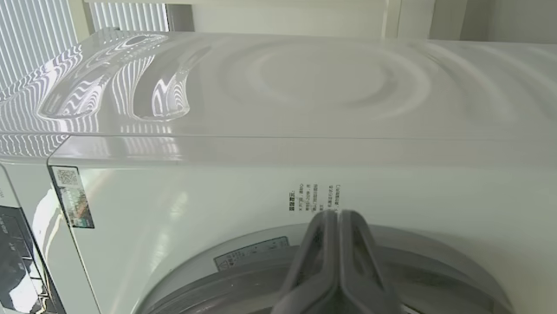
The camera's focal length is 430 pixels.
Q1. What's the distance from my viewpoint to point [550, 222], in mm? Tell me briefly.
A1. In camera coordinates, point [550, 222] has a depth of 389 millimetres.

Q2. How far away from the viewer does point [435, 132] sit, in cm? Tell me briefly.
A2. From the viewpoint of this photo, point [435, 132] is 44 centimetres away.

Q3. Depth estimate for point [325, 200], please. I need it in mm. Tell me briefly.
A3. Point [325, 200] sits 388 millimetres from the camera.

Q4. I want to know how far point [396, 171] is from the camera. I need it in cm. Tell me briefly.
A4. In this image, the depth of point [396, 171] is roughly 38 centimetres.

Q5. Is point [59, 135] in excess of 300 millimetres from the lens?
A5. yes

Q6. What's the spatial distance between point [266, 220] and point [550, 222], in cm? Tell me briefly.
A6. The direct distance between point [266, 220] and point [550, 222] works out to 28 centimetres.

